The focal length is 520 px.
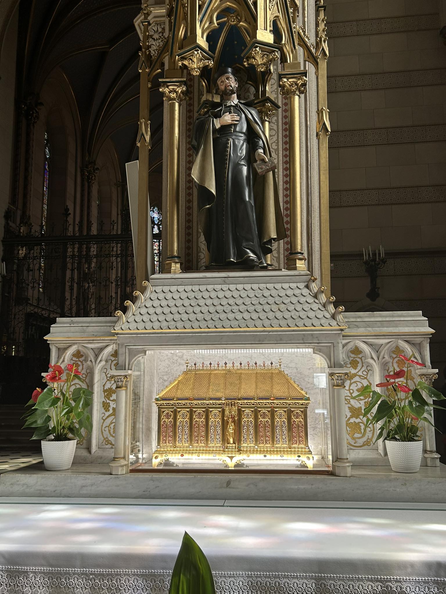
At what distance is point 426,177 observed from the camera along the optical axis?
30.1 feet

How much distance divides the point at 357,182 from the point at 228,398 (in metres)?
6.50

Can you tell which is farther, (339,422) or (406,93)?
(406,93)

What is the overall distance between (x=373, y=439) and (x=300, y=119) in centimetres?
338

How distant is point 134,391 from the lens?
13.1 ft

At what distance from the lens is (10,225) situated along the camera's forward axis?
12156 millimetres

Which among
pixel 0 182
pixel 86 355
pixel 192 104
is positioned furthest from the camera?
pixel 0 182

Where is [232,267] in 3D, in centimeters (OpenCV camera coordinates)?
(8, -25, 442)

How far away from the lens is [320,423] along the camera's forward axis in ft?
12.9

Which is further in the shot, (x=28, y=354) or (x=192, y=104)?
(x=28, y=354)

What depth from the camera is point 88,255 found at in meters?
12.2

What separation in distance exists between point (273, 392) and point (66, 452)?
153cm

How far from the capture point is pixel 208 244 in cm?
462

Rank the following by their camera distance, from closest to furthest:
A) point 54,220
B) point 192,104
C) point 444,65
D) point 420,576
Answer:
point 420,576, point 192,104, point 444,65, point 54,220

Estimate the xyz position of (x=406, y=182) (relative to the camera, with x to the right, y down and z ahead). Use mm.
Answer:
(3219, -2008, 9188)

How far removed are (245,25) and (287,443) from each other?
3600 millimetres

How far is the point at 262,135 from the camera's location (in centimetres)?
451

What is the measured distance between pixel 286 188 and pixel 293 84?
3.41 ft

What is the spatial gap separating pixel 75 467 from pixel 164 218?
2484mm

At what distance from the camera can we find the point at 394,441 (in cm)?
349

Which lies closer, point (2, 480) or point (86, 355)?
point (2, 480)

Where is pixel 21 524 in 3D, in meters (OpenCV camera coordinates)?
(-1.02, 1.16, 2.66)

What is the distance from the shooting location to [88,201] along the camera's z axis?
17.7 metres
